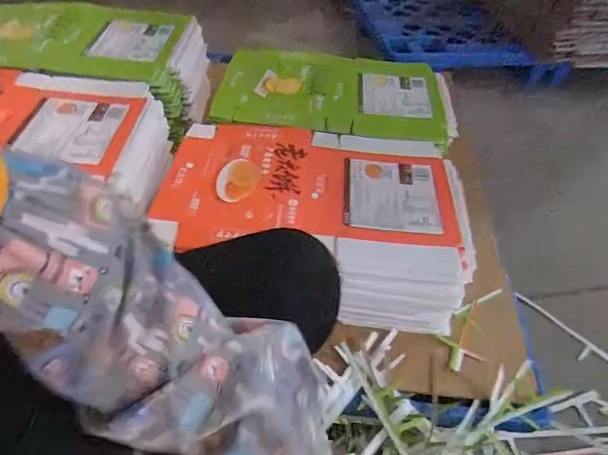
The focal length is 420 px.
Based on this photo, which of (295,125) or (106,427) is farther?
(295,125)

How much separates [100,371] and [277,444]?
132 mm

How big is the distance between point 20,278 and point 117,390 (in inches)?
4.68

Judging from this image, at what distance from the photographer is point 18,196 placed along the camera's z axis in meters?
0.210

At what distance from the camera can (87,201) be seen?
24.1 cm

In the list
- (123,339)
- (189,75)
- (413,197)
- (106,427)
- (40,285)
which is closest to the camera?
(40,285)

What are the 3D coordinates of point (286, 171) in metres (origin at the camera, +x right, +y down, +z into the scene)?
(-0.029, -0.092, 0.683)

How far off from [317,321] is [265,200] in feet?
0.780

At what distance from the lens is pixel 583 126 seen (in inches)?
38.99

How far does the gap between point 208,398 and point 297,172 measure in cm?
44.3

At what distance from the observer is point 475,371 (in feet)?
1.967

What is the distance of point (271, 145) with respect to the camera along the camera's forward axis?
0.726 m

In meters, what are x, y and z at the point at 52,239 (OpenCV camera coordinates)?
(-0.131, 0.006, 0.219)

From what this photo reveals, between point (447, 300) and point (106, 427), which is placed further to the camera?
point (447, 300)

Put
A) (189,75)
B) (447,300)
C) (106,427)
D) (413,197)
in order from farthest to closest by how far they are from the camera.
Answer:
(189,75)
(413,197)
(447,300)
(106,427)

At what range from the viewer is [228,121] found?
80.5 cm

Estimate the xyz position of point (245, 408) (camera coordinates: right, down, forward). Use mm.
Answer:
(-40, 124, 286)

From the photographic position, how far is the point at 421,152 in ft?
2.467

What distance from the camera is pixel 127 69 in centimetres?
85.5

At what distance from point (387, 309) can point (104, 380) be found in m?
0.415

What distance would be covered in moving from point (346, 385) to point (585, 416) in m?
0.433

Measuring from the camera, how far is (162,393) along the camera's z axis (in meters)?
0.283

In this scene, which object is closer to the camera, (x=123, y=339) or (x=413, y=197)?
(x=123, y=339)
